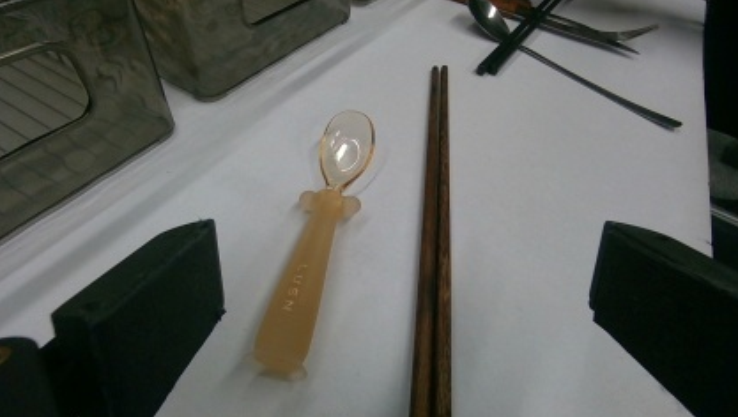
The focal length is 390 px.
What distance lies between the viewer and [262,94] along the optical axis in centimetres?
22.9

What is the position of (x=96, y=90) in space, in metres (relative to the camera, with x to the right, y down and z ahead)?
(-0.110, -0.047, 0.154)

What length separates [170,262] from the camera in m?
0.070

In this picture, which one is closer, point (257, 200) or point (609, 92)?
point (257, 200)

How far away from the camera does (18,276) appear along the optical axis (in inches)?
5.64

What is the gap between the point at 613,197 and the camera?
208mm

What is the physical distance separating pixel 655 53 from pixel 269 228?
0.359 meters

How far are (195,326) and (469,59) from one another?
0.271 m

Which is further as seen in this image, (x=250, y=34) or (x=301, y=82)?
(x=301, y=82)

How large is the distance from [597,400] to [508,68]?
0.749ft

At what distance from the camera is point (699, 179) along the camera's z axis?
226 millimetres

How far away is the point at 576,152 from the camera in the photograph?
0.228 m

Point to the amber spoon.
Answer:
(319, 253)

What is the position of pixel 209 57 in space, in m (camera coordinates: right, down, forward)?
(-0.084, -0.080, 0.202)

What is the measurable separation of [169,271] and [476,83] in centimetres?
24.5

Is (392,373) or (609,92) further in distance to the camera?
(609,92)

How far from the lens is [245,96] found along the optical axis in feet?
0.739

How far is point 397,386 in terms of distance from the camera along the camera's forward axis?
134mm
